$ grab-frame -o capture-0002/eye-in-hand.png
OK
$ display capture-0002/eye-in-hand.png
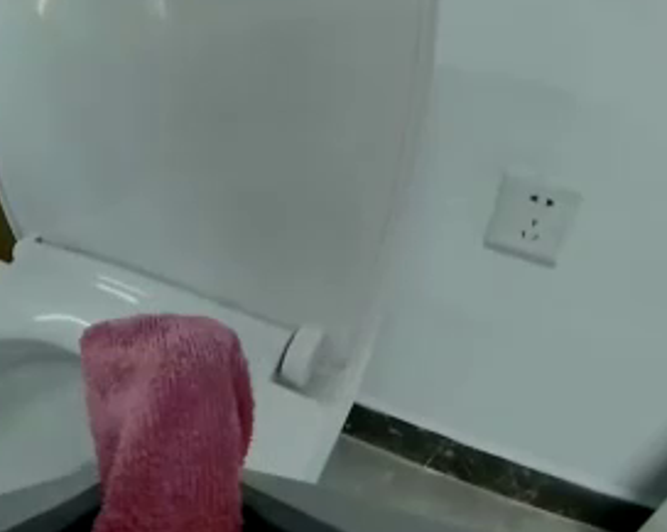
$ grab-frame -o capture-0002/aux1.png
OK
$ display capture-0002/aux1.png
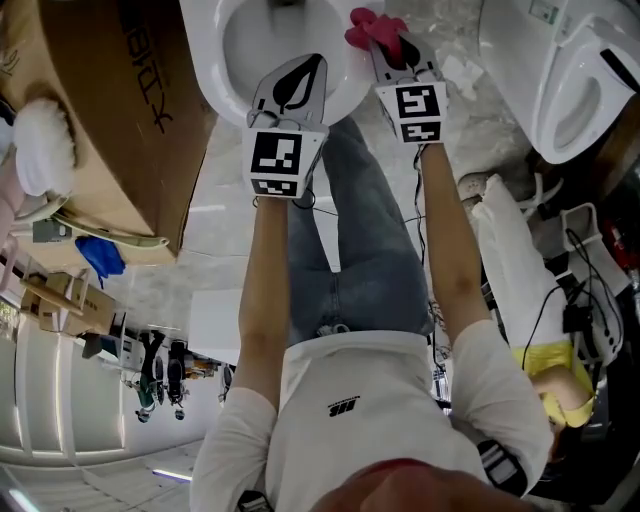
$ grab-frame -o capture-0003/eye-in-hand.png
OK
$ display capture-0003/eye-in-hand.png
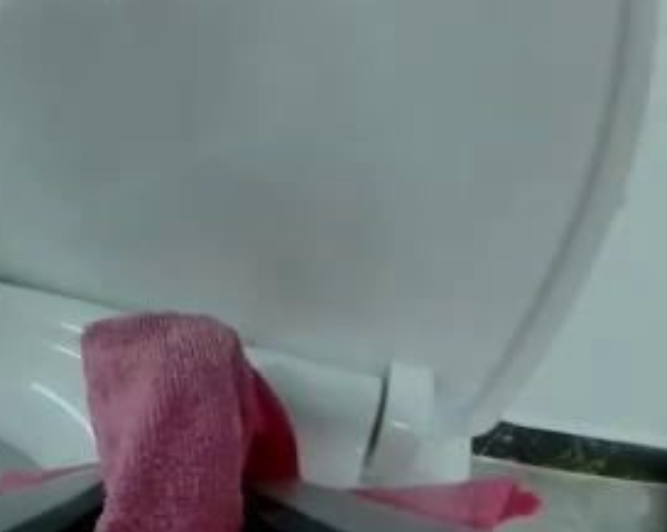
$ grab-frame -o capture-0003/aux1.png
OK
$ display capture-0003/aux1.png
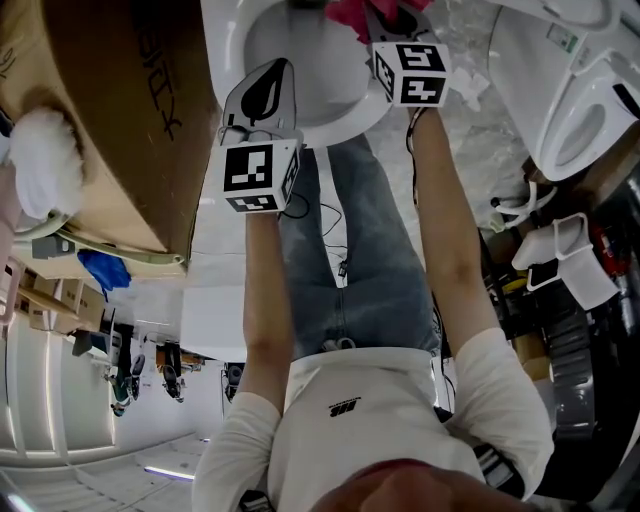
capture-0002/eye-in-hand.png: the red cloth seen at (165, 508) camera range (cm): 5.8
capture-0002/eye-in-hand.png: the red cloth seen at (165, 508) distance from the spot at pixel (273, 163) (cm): 16.4
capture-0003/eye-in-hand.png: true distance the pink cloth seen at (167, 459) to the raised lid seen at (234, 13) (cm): 10.2
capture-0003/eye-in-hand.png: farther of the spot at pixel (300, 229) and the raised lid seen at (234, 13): spot at pixel (300, 229)
